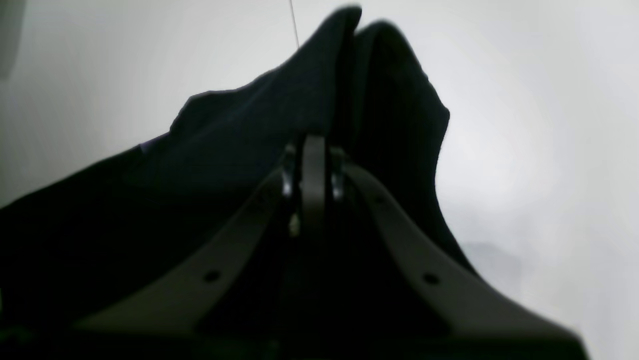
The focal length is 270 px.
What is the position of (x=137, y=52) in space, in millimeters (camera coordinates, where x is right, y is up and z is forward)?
(-188, 132, 280)

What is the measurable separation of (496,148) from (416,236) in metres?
0.131

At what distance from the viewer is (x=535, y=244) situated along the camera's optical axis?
0.159 m

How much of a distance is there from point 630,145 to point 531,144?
0.146 ft

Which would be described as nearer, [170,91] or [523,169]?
[523,169]

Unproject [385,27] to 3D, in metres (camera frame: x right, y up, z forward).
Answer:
(0.043, 0.100, 0.179)

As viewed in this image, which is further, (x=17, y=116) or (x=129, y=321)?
(x=17, y=116)

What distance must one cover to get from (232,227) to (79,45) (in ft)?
1.298

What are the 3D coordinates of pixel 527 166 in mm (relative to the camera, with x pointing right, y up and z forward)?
(122, 8, 160)

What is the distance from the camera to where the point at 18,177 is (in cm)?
37.2

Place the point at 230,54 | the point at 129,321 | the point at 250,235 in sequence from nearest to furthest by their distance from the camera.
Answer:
the point at 129,321 → the point at 250,235 → the point at 230,54

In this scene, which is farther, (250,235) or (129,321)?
(250,235)

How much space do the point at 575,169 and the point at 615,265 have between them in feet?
0.182

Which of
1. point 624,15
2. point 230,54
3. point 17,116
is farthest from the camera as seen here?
point 17,116

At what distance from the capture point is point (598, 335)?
149mm

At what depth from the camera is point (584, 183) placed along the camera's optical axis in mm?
150

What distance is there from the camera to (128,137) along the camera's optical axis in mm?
288

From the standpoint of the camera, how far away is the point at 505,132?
0.535 ft

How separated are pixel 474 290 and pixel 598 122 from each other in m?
0.162

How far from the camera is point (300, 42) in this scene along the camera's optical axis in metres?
0.212

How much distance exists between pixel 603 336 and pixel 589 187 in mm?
83

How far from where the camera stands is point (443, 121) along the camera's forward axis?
6.61 inches

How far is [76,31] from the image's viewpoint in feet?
1.048
